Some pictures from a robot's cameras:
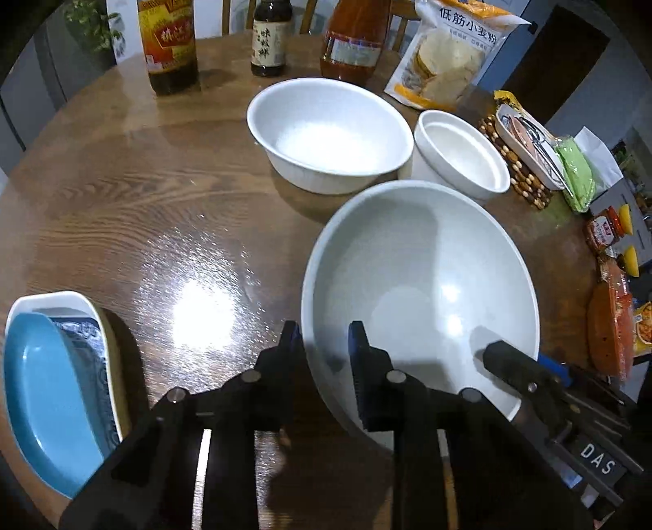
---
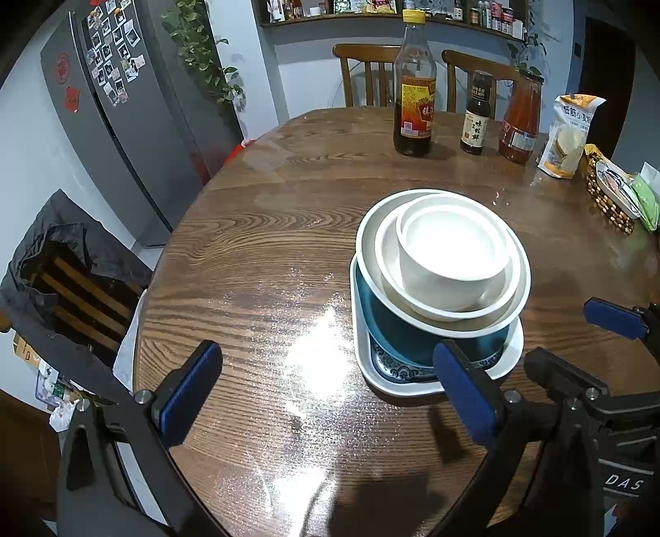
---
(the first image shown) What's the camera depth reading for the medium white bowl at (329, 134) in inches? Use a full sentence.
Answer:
The distance between the lens and the medium white bowl at (329, 134) is 7.8 inches.
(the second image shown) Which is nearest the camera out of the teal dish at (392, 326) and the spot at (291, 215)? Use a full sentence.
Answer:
Of the two, the teal dish at (392, 326) and the spot at (291, 215), the one nearest the camera is the teal dish at (392, 326).
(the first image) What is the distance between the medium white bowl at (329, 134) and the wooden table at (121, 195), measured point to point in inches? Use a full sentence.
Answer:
A straight line from the medium white bowl at (329, 134) to the wooden table at (121, 195) would be 7.4 inches long.
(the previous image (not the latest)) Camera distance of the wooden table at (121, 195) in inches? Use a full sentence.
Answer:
The camera sees the wooden table at (121, 195) at a depth of 5.8 inches.
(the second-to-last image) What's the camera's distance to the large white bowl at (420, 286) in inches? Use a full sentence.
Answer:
In camera coordinates, the large white bowl at (420, 286) has a depth of 6.2 inches.
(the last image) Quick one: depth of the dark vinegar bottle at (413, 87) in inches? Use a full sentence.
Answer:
From where the picture was taken, the dark vinegar bottle at (413, 87) is about 10.7 inches away.
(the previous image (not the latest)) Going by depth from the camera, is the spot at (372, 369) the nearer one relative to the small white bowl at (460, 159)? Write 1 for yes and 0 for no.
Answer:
1
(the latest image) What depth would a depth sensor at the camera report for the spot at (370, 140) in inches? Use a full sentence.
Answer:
The camera is separated from the spot at (370, 140) by 16.4 inches.
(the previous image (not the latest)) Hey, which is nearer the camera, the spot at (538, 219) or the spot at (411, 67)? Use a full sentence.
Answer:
Looking at the spot at (538, 219) and the spot at (411, 67), the camera sits closer to the spot at (411, 67).
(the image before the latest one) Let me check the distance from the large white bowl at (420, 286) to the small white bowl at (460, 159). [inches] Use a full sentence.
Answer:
The segment joining the large white bowl at (420, 286) and the small white bowl at (460, 159) has a length of 4.9 inches.
